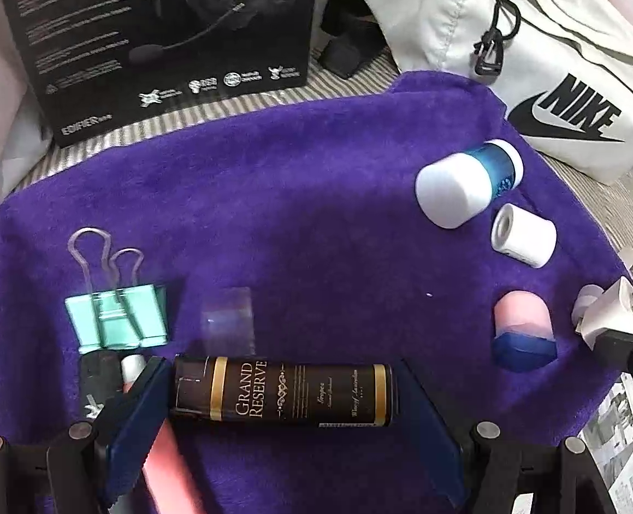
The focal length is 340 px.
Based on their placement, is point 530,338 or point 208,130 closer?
point 530,338

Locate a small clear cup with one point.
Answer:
(229, 320)

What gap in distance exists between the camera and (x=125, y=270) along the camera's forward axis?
0.144 meters

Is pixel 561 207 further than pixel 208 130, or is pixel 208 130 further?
pixel 561 207

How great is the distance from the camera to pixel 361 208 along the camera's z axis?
181mm

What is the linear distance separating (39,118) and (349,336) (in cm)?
25.7

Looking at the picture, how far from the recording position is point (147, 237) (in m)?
0.155

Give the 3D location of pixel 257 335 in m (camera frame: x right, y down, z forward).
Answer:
(-0.024, 0.033, 0.136)

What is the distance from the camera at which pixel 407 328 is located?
0.147 m

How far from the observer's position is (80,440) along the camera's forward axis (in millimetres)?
57

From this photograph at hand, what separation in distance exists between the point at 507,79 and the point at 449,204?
0.448ft

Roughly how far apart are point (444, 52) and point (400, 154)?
0.323 ft

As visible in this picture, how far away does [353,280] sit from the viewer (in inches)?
6.15

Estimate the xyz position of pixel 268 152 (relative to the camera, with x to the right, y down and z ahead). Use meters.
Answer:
(-0.026, -0.058, 0.177)

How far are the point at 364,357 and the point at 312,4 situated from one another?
236 mm

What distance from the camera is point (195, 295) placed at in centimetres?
14.3

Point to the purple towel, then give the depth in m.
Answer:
[289, 222], 0.170 m

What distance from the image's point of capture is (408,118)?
0.203m

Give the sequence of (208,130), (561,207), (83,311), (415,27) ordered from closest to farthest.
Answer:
(83,311)
(208,130)
(561,207)
(415,27)

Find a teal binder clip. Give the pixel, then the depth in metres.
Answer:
[120, 317], 0.117 metres

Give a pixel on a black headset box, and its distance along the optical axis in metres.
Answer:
[158,3], 0.148 metres
